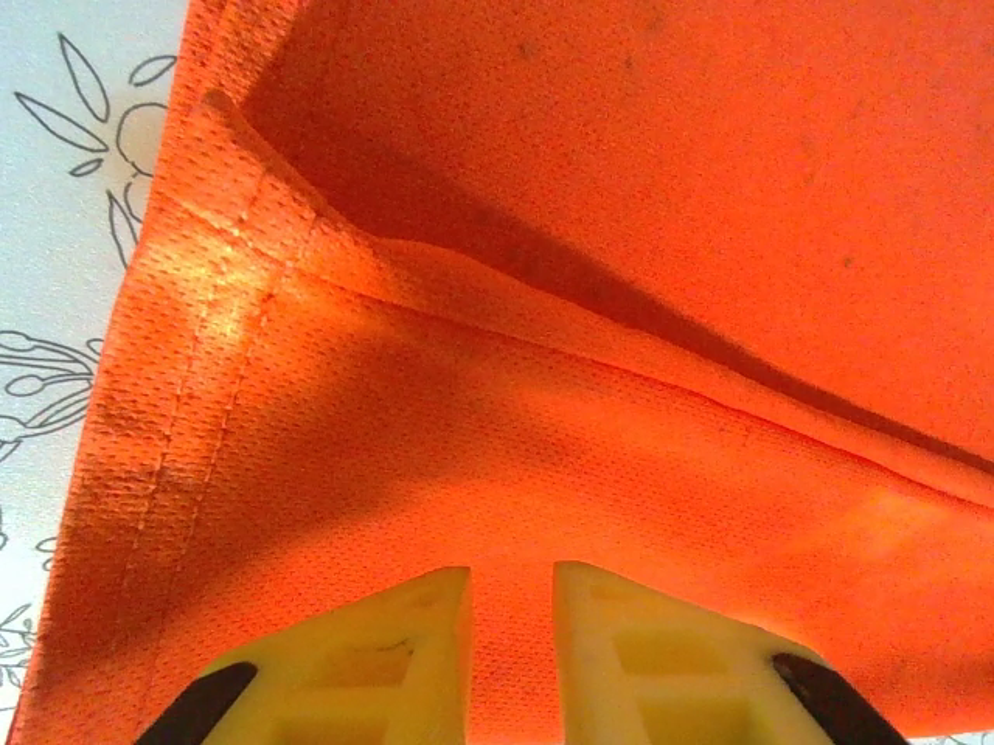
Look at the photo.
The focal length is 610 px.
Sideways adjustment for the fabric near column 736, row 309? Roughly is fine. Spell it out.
Right by five centimetres.
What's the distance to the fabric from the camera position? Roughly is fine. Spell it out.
Thirteen centimetres.
